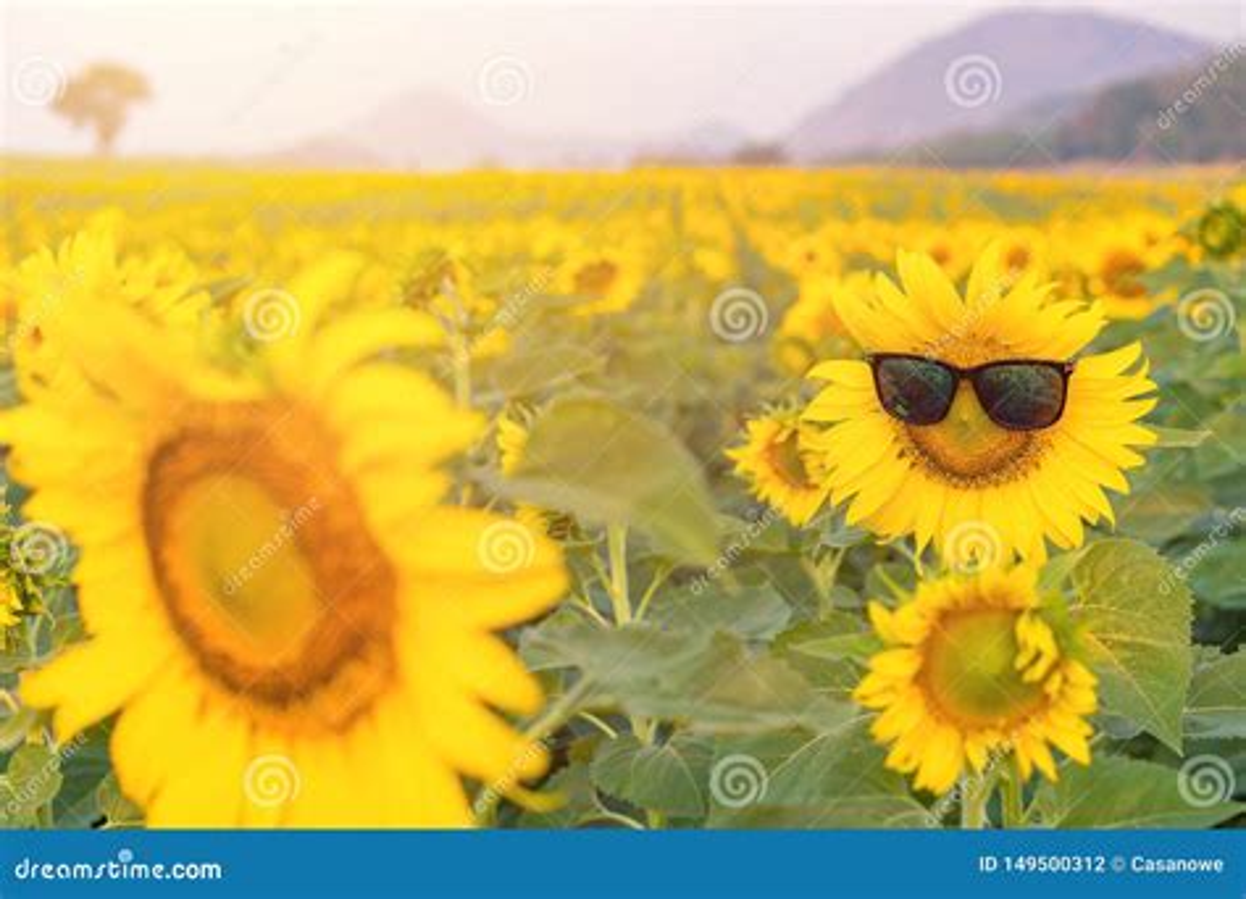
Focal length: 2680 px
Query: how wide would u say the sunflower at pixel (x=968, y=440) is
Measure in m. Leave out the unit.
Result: 0.25
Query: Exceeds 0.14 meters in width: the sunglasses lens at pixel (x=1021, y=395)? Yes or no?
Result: no
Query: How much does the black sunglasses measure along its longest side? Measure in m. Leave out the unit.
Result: 0.14
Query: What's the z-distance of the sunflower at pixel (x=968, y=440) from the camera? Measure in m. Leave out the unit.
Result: 1.92
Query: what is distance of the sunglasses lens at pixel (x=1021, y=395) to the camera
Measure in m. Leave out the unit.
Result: 1.87
